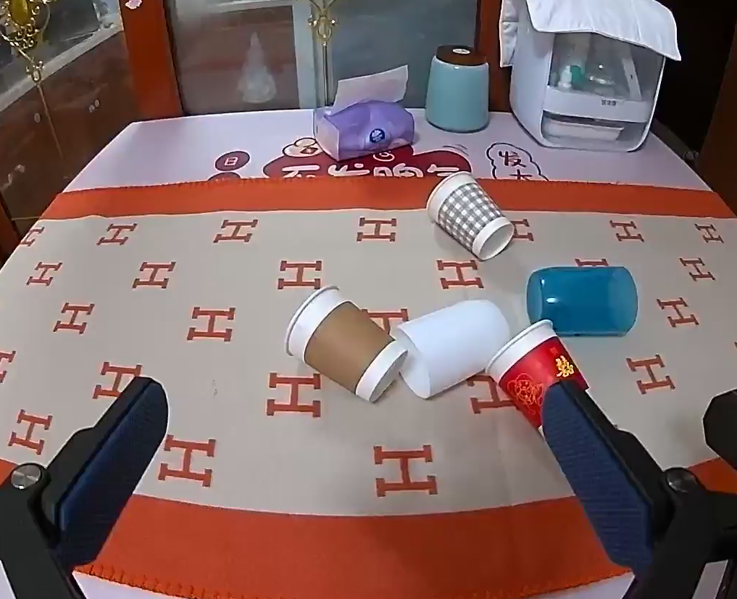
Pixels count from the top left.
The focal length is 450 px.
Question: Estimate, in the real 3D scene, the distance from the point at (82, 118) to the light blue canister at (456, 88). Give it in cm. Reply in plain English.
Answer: Just about 91.6 centimeters.

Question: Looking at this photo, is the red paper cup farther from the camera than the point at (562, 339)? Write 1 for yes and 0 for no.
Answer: 0

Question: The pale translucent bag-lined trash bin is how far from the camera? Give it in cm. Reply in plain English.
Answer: I can't find the pale translucent bag-lined trash bin in this picture.

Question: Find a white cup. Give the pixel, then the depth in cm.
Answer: (453, 344), 35.0 centimeters

